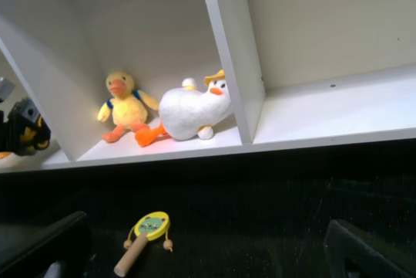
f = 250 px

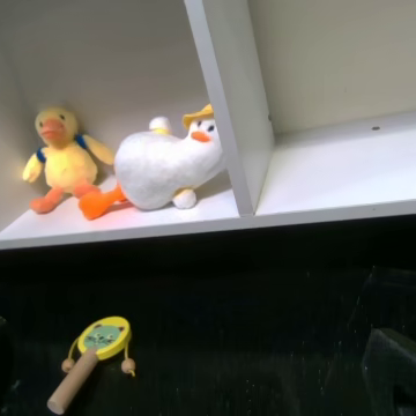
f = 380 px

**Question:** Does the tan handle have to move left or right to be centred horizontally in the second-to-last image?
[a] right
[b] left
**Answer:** a

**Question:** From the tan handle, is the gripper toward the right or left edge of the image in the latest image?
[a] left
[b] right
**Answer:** b

